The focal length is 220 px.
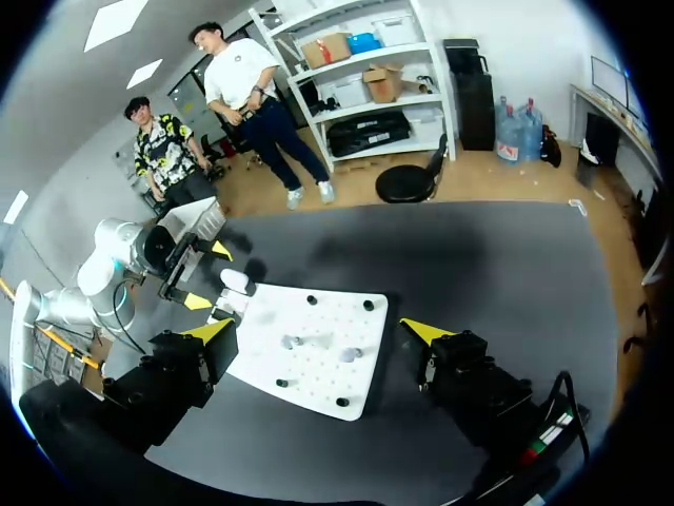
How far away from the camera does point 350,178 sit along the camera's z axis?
1917 mm

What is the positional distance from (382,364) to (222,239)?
0.481m

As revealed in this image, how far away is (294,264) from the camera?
1.249 ft

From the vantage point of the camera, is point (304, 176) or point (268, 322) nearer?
point (268, 322)

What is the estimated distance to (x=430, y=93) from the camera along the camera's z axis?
1.274 metres

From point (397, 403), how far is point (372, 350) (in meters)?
0.070

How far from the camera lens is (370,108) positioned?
1.480 metres

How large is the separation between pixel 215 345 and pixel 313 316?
0.222 m

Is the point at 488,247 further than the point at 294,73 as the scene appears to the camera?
No

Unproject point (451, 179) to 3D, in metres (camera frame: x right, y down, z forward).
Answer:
(0.942, -0.495, 1.423)

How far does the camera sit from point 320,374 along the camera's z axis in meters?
0.232

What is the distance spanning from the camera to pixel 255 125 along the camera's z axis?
1324mm

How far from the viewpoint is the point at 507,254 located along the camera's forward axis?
9.18 inches

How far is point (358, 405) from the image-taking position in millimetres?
193

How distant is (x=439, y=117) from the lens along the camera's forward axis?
1.393 meters

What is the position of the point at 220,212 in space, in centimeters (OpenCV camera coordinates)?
(-29.3, -9.5, 57.6)

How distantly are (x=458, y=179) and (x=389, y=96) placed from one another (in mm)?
802

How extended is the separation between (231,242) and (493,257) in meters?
0.531

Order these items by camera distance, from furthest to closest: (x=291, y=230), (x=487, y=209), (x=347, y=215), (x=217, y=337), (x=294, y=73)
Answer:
(x=294, y=73), (x=291, y=230), (x=347, y=215), (x=487, y=209), (x=217, y=337)

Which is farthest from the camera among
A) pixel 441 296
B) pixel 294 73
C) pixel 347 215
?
pixel 294 73

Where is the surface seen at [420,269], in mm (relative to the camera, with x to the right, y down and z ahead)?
(130, 32, 282)

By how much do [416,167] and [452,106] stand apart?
109.1cm
